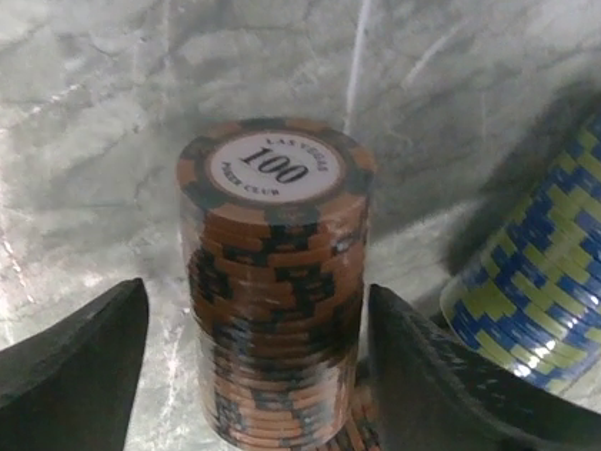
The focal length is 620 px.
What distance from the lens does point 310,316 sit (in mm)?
123

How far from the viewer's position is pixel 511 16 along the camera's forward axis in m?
0.137

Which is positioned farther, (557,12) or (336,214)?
(557,12)

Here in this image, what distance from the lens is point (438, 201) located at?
162 mm

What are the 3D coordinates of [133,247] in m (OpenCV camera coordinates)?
(-0.042, 0.006, 0.153)

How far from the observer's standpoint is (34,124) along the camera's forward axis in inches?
5.15

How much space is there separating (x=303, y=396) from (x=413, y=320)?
0.114 ft

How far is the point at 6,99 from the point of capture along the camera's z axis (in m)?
0.126

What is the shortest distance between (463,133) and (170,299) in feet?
0.284

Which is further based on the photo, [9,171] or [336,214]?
[9,171]

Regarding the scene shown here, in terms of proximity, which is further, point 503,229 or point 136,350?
point 503,229

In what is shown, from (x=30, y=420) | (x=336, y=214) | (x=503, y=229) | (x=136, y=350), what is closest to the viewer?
(x=30, y=420)

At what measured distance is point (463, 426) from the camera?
0.234 ft

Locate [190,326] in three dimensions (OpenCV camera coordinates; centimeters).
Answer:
(-3.1, 2.8, 17.2)

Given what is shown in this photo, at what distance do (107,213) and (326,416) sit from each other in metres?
0.070

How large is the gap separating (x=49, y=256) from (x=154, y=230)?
0.027 meters

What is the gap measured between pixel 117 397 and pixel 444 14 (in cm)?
10.5

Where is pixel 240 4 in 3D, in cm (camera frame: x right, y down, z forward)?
(-1.2, -4.5, 12.5)

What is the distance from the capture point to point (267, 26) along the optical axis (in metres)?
0.128

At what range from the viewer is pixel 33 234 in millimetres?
146

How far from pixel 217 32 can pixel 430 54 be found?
0.156 ft

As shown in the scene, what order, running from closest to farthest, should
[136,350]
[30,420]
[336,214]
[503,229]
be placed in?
[30,420]
[336,214]
[136,350]
[503,229]

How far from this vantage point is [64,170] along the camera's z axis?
0.453 ft
